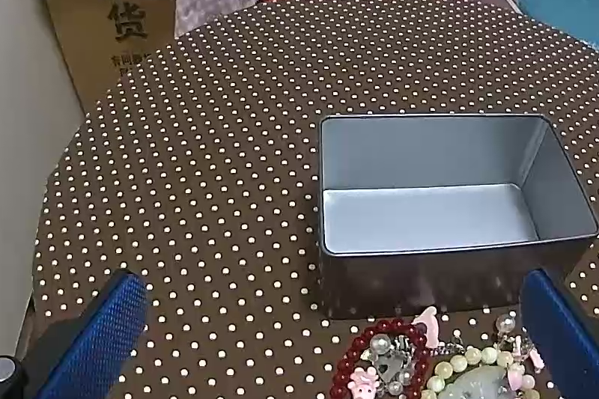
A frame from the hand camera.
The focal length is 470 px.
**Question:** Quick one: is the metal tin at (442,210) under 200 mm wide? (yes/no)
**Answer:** yes

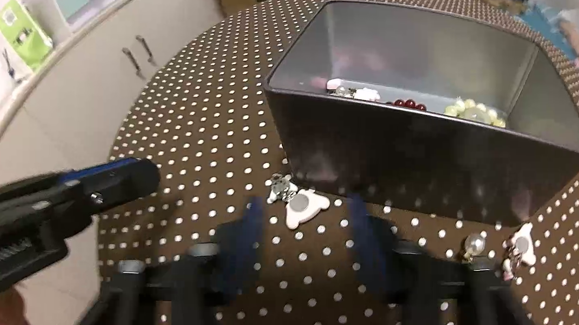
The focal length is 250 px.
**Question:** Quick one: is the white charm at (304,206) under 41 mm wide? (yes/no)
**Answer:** yes

